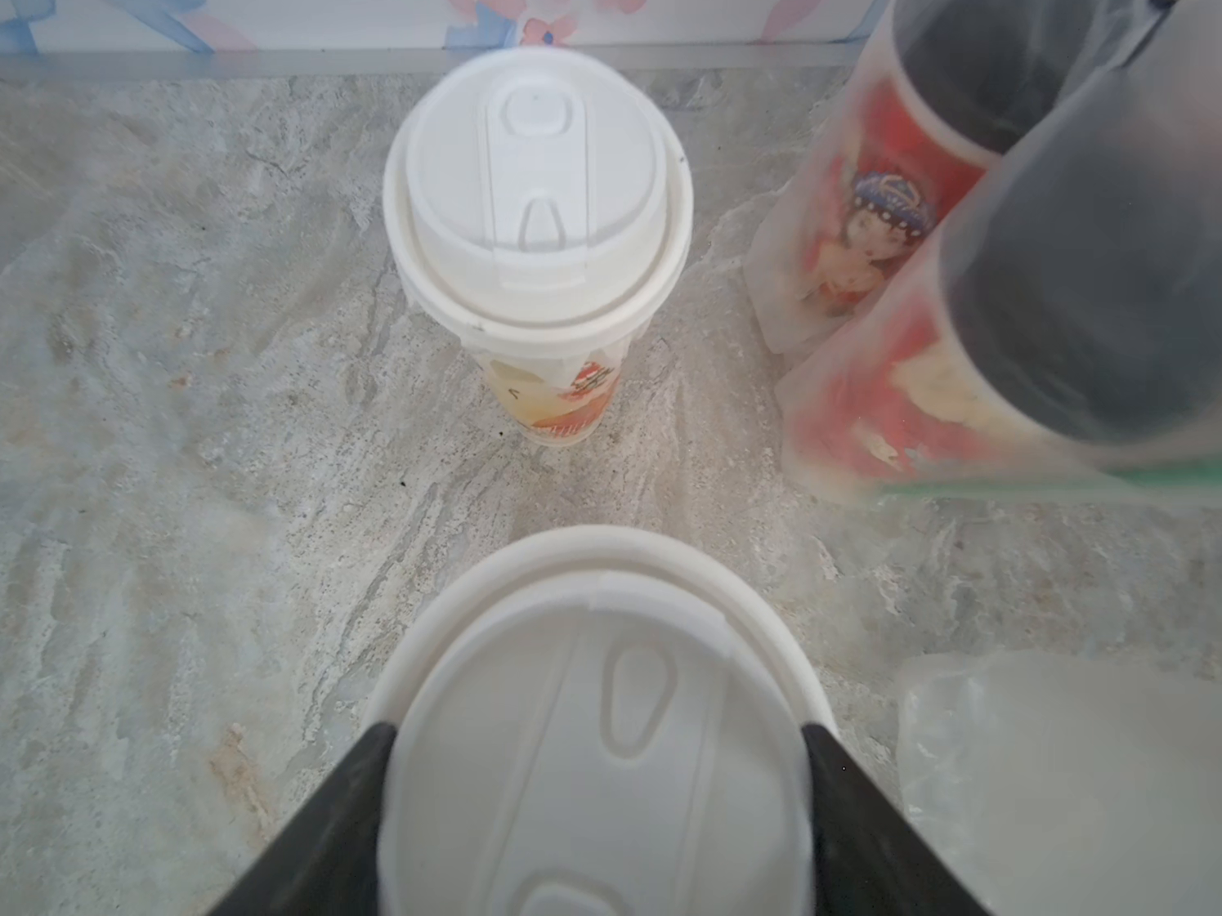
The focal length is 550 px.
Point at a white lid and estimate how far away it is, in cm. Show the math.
Location: (538, 189)
Edges: (537, 48), (537, 355)
Size in the image = 355 - 48 = 307 px
Real size ~ 8.2 cm
Distance from the camera = focal length * real size / size in the image = 550 * 8.2 / 307 = 14.7 cm
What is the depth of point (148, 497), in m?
0.292
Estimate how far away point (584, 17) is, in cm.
38.3
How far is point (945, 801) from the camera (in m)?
0.283
